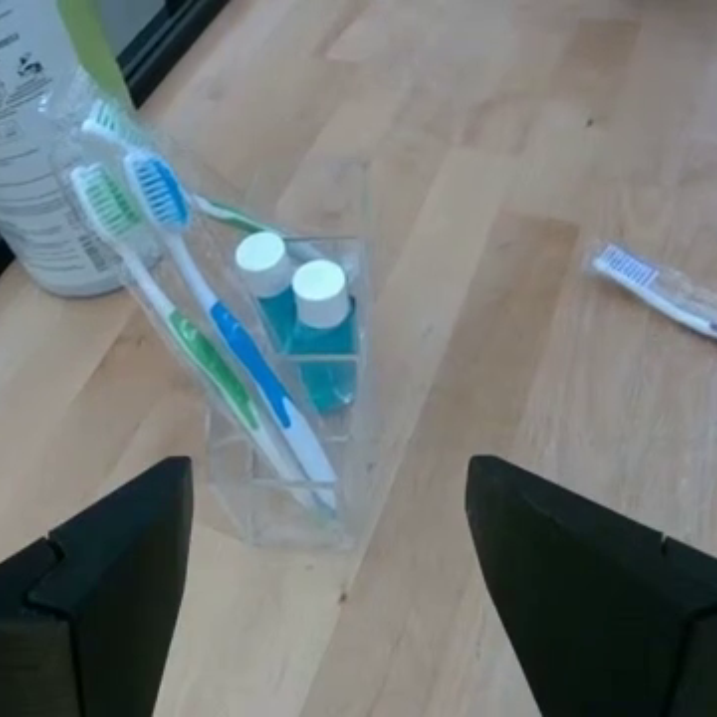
- Cutting the photo along a vertical line between the toothbrush near x=152, y=178 and the white cap near x=321, y=285, which half, left or right, would the white cap near x=321, y=285 end up in?
- Right
- Is a leftward move in the image the correct choice for getting from the white cap near x=321, y=285 to the toothbrush near x=152, y=178?
- Yes
